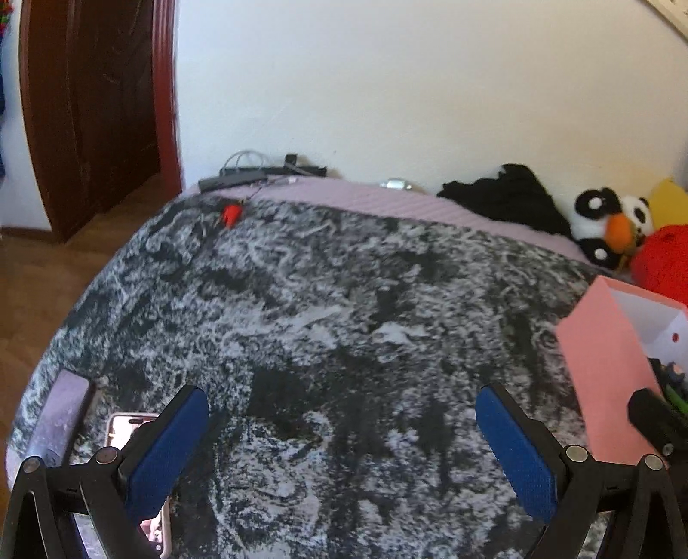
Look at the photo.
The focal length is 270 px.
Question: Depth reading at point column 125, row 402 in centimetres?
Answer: 24.8 cm.

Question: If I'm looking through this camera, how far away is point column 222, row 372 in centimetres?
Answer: 30.9 cm.

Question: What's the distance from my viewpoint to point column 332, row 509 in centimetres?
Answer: 20.8 cm.

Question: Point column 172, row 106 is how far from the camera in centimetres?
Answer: 66.2 cm.

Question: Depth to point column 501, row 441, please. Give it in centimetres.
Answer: 7.1 cm.

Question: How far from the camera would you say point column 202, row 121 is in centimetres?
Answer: 70.1 cm.

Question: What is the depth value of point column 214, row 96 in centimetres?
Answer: 64.5 cm.

